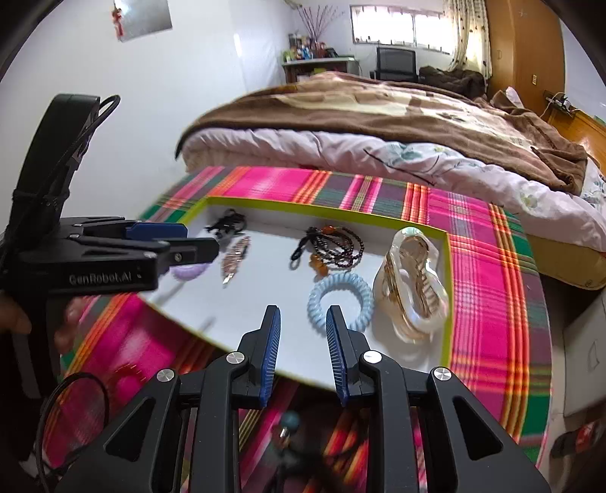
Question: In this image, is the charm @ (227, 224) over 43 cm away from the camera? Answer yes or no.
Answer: no

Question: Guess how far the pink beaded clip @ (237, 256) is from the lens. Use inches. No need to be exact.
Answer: Roughly 9 in from the viewpoint.

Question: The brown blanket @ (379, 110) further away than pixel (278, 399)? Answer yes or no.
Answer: yes

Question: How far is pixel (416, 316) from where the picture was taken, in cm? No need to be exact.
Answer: Maybe 14 cm.

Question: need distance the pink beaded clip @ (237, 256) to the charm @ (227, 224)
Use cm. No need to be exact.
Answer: It comes to 4 cm.

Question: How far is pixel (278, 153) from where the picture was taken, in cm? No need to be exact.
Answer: I'd say 62 cm.

